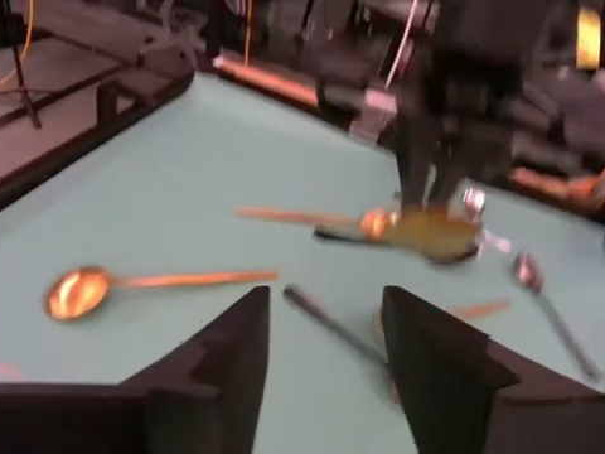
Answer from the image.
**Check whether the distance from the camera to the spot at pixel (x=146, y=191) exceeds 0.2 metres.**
Yes

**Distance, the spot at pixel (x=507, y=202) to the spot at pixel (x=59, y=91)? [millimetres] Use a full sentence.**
The distance separating the spot at pixel (x=507, y=202) and the spot at pixel (x=59, y=91) is roughly 2394 millimetres.

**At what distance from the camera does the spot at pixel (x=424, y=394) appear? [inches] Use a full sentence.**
In this image, the depth of the spot at pixel (x=424, y=394) is roughly 3.2 inches.

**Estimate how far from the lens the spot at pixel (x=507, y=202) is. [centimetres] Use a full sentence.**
Relative to the camera, the spot at pixel (x=507, y=202) sits at a depth of 67.3 centimetres.

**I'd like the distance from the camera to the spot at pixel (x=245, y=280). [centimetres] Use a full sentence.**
From the viewpoint of this photo, the spot at pixel (x=245, y=280) is 39.4 centimetres away.

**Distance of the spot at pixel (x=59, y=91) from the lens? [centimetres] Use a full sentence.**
Looking through the camera, the spot at pixel (x=59, y=91) is about 221.4 centimetres away.

